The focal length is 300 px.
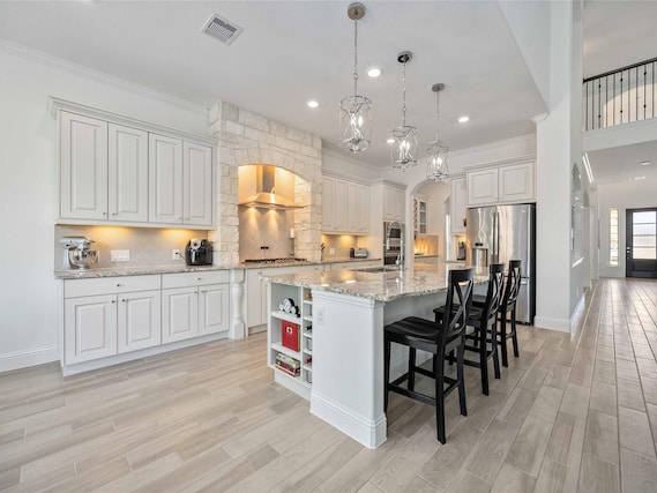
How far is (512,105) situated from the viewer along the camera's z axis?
3982 millimetres

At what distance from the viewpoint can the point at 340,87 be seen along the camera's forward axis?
3.62 meters

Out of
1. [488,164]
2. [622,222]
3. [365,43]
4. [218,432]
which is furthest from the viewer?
[622,222]

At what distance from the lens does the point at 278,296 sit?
2.78 meters

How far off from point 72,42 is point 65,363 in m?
2.98

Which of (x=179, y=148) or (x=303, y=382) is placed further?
(x=179, y=148)

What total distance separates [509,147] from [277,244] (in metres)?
4.54

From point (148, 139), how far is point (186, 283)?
1.67m

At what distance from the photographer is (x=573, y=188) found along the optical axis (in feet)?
14.3

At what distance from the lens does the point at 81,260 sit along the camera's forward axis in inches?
122

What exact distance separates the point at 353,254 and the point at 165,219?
11.8 feet

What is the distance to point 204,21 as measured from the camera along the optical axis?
2638mm

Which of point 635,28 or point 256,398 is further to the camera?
point 635,28

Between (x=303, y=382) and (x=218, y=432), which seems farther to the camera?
(x=303, y=382)

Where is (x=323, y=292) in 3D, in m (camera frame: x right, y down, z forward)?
(-0.03, 0.31, 2.08)

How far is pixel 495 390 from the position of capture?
2.40 m

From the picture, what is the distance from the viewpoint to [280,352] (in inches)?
106

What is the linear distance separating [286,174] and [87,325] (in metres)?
3.56

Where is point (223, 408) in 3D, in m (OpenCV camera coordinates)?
(-0.76, 1.18, 2.25)

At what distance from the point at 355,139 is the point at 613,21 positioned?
6.83 metres

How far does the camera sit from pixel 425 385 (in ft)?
8.32

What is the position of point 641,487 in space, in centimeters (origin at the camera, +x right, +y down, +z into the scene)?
(153, 118, 142)

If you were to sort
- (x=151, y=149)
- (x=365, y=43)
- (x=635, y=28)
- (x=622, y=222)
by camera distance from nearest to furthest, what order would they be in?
1. (x=365, y=43)
2. (x=151, y=149)
3. (x=635, y=28)
4. (x=622, y=222)
